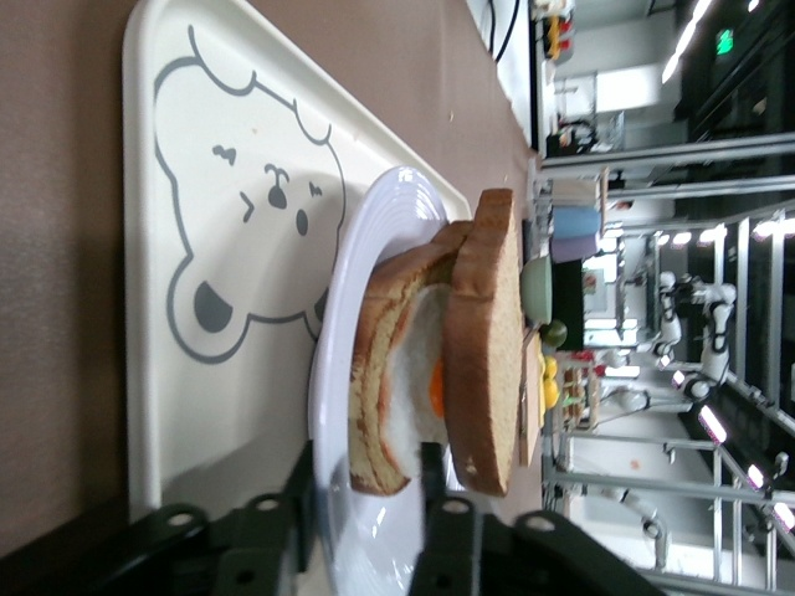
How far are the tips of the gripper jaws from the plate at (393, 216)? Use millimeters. 110
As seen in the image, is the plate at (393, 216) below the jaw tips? no
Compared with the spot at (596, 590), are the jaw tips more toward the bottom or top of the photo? top
